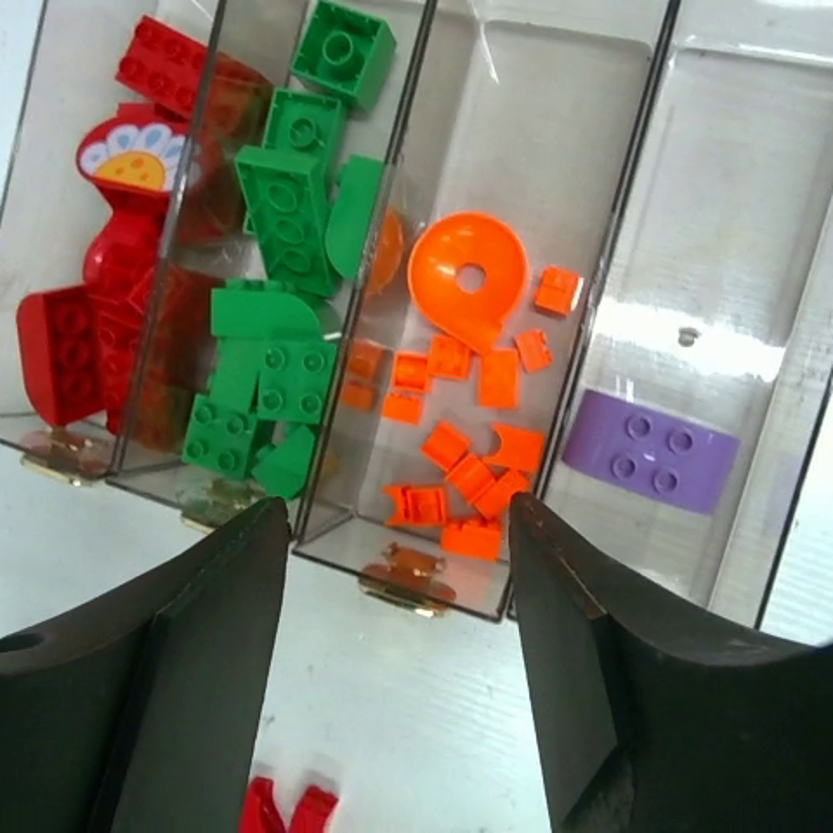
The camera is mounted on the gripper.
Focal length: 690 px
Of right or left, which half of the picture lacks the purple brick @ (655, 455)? Left
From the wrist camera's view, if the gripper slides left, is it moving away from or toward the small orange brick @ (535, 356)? Away from
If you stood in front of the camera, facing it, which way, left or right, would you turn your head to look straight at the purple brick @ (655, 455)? Left
